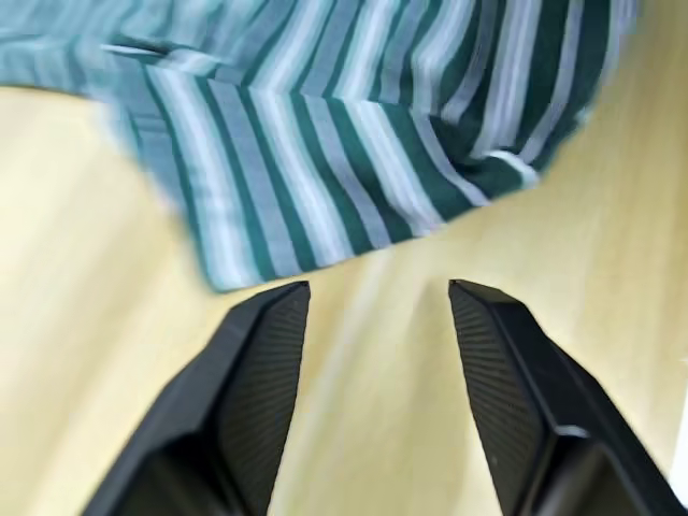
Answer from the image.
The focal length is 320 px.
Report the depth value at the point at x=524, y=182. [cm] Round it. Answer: 14
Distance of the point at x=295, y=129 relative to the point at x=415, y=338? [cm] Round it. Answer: 11
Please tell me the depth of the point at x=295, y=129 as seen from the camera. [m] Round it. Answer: 0.16
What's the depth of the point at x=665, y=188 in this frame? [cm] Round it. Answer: 13
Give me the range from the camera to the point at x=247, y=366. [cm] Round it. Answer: 6
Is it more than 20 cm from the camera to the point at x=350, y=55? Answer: No
